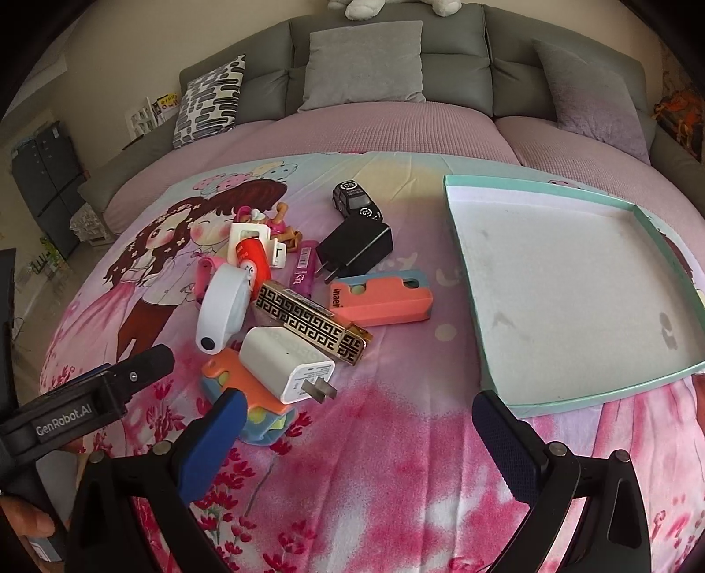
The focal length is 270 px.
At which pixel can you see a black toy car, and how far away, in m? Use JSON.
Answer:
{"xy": [356, 201], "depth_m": 0.245}

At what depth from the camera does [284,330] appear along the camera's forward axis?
0.167 m

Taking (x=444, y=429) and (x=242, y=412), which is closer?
(x=242, y=412)

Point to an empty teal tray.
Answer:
(586, 390)

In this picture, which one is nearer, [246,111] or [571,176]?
[571,176]

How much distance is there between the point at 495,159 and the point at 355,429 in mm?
472

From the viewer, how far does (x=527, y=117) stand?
0.566 m

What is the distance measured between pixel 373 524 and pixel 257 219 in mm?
265

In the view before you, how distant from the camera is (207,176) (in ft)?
1.446

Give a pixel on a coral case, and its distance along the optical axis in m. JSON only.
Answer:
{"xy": [379, 300], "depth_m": 0.177}

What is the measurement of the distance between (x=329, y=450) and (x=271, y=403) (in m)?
0.042

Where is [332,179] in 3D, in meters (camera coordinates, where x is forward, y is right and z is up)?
(0.322, -0.032, 0.171)

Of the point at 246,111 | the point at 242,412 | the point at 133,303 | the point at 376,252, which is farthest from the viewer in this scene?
the point at 246,111

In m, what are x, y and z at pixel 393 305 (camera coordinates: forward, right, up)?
(0.175, 0.023, 0.004)

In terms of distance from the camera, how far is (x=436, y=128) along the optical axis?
444 mm

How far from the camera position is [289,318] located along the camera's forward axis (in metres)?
0.170

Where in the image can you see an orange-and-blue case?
(247, 397)

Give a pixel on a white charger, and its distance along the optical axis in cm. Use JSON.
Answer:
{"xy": [287, 364], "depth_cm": 13.5}

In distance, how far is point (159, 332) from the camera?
0.691ft

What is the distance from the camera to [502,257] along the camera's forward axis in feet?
0.665

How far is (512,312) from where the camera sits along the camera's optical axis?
0.560 ft

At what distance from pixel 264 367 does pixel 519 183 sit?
29.3cm

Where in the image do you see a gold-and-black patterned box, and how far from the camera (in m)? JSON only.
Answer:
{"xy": [313, 322], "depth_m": 0.167}
